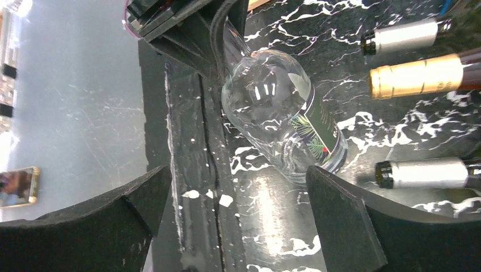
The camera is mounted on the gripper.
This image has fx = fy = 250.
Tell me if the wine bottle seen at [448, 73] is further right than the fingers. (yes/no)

yes

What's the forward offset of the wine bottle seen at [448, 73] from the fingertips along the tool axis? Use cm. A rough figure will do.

roughly 8cm

